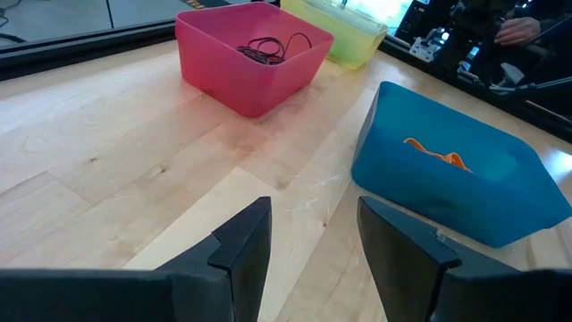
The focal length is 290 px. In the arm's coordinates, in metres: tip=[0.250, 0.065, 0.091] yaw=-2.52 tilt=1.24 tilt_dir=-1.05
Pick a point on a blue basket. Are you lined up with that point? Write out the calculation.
Blue basket: at (499, 202)
Going straight down, the gripper lands at: (254, 321)
Offset right in the picture ≈ 0.191 m
Offset up in the picture ≈ 0.097 m
Picture right, in the arm's axes = (cos(yaw), sin(yaw)) = (cos(-2.52), sin(-2.52)) = (-0.813, -0.582)
Picture up, in the arm's axes = (-sin(yaw), cos(yaw)) = (0.582, -0.813)
Move = offset right · picture right + offset up · picture up = 0.191 · (-0.813, -0.582) + 0.097 · (0.582, -0.813) = (-0.099, -0.190) m
New position = tip + move = (0.250, 0.065) + (-0.099, -0.190) = (0.151, -0.125) m
Distance to move = √((-0.099)² + (-0.190)²) = 0.214 m
Lined up (within 0.02 m)? 0.214 ≥ 0.02, so no
